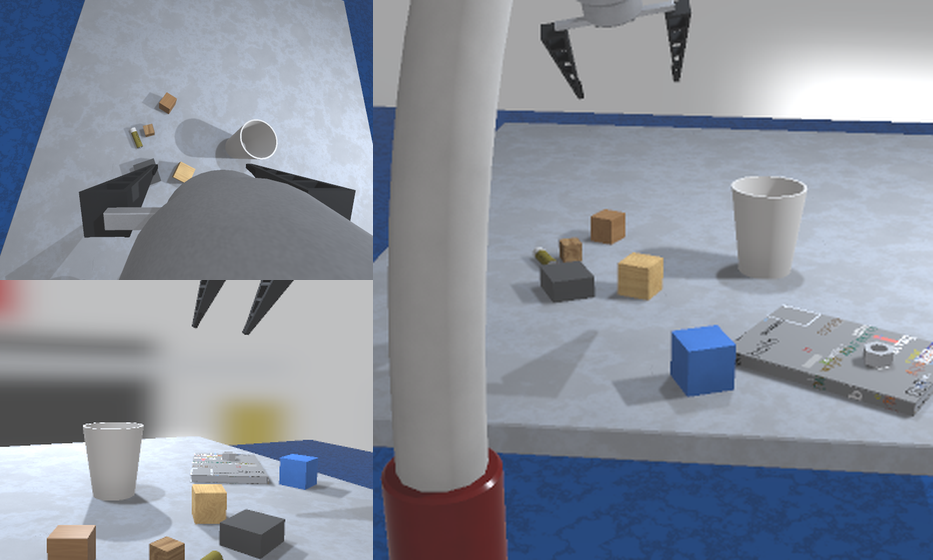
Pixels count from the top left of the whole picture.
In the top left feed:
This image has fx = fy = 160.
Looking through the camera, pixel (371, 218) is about 0.457 m away.
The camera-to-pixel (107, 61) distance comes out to 0.419 m.
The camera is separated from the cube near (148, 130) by 0.374 m.
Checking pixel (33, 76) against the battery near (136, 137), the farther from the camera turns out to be pixel (33, 76).
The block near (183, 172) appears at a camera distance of 0.352 m.
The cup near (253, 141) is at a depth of 0.402 m.
